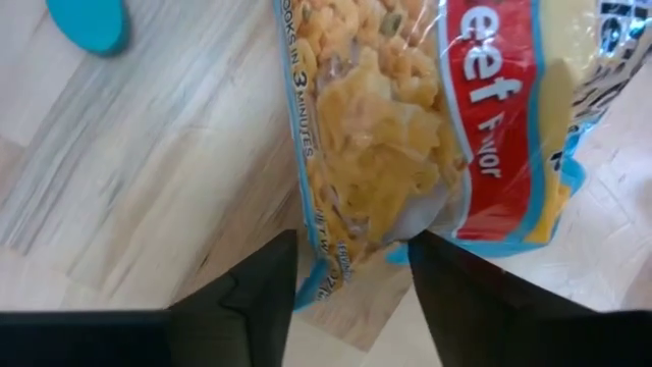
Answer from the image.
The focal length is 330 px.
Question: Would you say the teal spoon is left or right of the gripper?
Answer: That's left.

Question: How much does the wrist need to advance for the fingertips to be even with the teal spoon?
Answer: The teal spoon: 0.7 cm.

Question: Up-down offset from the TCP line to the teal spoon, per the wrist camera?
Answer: Looks like 6.8 cm up.

